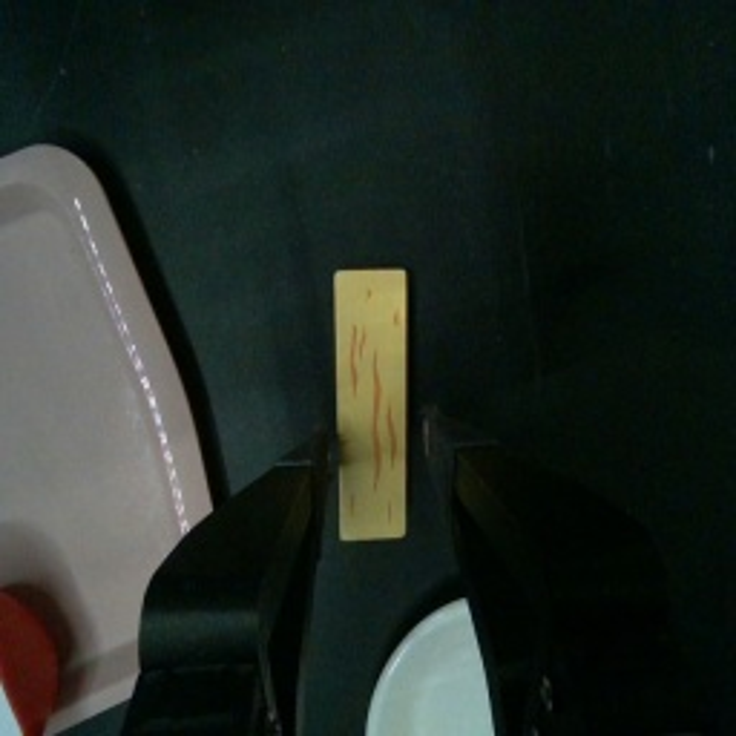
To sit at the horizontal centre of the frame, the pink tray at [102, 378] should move right.
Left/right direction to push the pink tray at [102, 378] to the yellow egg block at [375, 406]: right.
